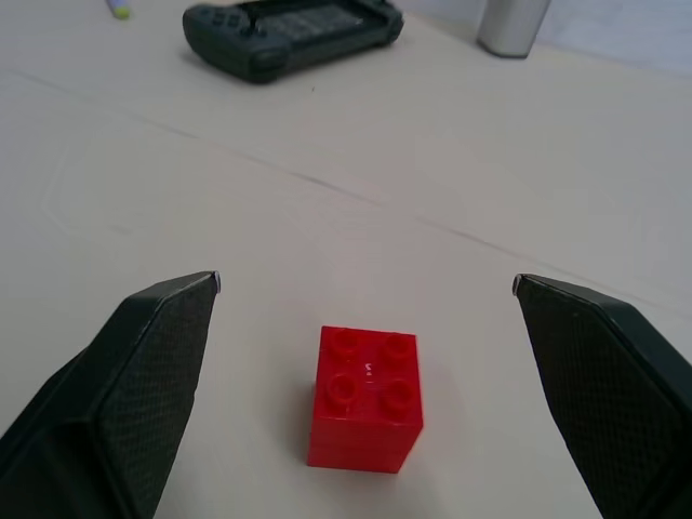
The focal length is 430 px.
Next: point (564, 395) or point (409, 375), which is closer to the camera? point (564, 395)
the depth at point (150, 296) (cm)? 7.4
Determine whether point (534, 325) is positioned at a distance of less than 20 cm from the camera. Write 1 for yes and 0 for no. 1
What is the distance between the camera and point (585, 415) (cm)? 7.2
